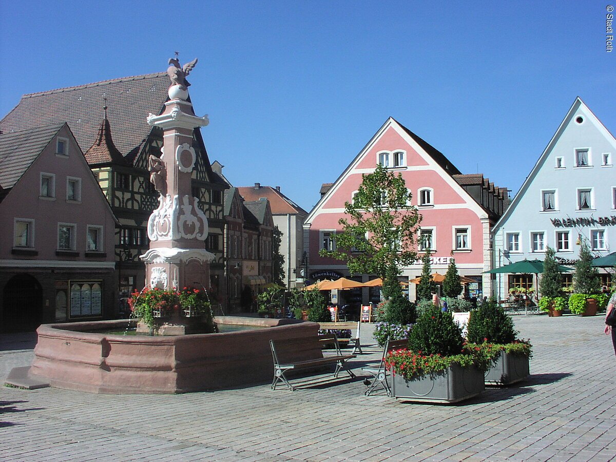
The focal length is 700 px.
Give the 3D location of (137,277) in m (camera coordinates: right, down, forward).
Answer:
(-9.67, 2.63, 39.56)

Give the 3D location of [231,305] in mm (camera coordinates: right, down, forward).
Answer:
(-5360, 5252, 49094)

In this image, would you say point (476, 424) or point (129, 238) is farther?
point (129, 238)

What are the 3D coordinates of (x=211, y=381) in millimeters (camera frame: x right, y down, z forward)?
(-1673, 2609, 12133)

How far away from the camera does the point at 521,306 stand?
3756 centimetres

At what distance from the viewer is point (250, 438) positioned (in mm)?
8344

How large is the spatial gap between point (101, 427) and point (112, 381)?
2.98 meters

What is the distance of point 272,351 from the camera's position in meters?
12.4

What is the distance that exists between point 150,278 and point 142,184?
25.7 metres

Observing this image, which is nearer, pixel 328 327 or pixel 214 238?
pixel 328 327

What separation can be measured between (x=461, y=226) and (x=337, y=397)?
32.8 meters

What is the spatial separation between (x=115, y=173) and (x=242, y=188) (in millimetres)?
37074

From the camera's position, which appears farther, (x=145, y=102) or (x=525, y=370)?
(x=145, y=102)

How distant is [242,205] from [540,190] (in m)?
23.9

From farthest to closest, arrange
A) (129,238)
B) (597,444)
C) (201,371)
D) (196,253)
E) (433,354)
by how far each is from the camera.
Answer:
1. (129,238)
2. (196,253)
3. (201,371)
4. (433,354)
5. (597,444)

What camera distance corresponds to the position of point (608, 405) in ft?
32.1

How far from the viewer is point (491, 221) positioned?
4278 cm

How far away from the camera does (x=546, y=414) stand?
9219 mm

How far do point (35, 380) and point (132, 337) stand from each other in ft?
8.63

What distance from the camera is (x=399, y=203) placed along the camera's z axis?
36.0m

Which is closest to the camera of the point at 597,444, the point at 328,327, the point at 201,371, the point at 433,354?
the point at 597,444

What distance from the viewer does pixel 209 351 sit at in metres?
12.2

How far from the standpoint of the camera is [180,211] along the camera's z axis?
1541 centimetres
